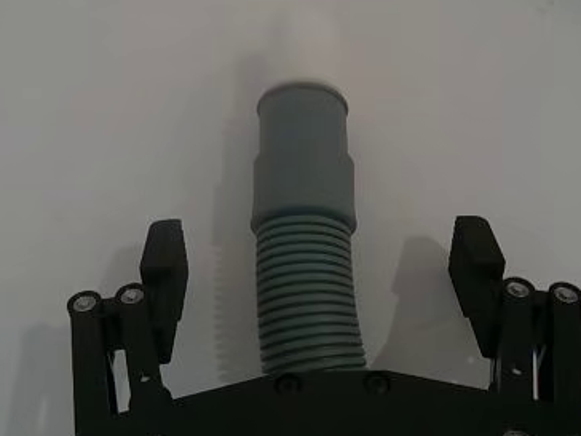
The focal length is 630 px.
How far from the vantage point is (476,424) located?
106 mm

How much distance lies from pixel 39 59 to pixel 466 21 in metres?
0.136

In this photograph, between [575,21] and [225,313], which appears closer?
[225,313]

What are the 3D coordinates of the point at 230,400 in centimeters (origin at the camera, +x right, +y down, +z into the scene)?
(-1.0, 3.1, 11.0)

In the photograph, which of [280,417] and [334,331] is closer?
[280,417]

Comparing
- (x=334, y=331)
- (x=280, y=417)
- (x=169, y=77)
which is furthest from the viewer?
(x=169, y=77)

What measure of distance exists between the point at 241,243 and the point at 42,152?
0.060 metres

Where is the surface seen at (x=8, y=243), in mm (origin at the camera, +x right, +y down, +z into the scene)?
(-71, 6, 160)

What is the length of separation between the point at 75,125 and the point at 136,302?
0.059 meters

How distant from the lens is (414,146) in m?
0.182

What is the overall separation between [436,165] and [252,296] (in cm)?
6.5

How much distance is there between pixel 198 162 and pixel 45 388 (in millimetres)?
68

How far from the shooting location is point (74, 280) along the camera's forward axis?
15.8 centimetres

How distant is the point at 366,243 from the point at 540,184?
5.6 centimetres

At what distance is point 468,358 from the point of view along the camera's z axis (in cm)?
15.9

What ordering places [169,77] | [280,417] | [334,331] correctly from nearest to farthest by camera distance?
1. [280,417]
2. [334,331]
3. [169,77]

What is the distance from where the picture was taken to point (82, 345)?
0.448ft

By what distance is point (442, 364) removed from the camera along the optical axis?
0.158 metres

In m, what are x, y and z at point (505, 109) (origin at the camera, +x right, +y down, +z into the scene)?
(0.066, -0.033, 0.190)

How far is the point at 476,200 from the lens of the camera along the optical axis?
0.577ft

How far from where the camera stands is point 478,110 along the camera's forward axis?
189mm

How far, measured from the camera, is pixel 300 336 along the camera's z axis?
146mm
